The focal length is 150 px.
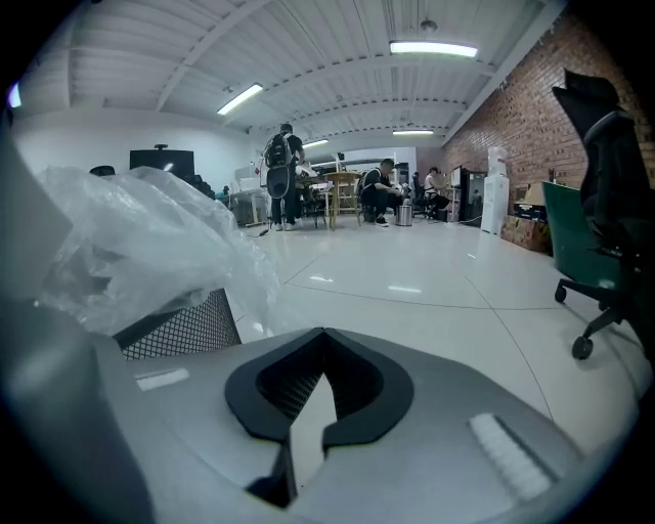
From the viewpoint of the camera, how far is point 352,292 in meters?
0.560

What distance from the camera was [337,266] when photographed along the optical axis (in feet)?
2.633

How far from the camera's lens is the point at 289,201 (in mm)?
2035

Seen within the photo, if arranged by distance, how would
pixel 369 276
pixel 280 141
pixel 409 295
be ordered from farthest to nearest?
pixel 280 141, pixel 369 276, pixel 409 295

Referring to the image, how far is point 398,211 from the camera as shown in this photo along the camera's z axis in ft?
6.944

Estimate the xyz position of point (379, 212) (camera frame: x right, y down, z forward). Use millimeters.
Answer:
(811, -697, 2283)

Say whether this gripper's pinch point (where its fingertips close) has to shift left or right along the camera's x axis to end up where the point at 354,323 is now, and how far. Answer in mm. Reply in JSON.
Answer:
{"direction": "right", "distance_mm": 83}

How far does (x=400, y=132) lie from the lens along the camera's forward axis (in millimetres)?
3479

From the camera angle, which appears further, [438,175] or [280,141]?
[438,175]

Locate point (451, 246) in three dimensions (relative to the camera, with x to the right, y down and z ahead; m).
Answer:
(1.017, -0.090, 1.057)

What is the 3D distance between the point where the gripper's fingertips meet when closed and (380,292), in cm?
49.0

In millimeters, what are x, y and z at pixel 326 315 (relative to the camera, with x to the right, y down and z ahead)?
(0, 175, 444)

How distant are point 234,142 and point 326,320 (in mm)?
4917

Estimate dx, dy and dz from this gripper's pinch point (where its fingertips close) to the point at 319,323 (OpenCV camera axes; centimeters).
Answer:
(-1.3, 13.4, 30.5)

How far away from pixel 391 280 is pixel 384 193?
202.3 cm

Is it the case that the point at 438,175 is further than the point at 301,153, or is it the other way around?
the point at 438,175

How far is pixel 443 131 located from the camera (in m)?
3.181

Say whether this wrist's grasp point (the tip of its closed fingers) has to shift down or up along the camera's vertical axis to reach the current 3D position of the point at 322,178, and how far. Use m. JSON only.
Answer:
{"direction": "up", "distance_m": 1.115}

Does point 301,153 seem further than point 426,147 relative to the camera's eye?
No

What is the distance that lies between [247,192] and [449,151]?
551.5 centimetres

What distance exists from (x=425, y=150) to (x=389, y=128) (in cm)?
141.8

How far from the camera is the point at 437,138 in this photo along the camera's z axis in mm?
3596

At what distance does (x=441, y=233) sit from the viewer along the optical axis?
1554mm

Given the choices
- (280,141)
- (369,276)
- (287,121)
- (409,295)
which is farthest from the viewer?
(287,121)

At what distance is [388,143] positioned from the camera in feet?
14.013

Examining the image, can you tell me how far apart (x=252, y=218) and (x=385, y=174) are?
9.254ft

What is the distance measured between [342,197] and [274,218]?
3290mm
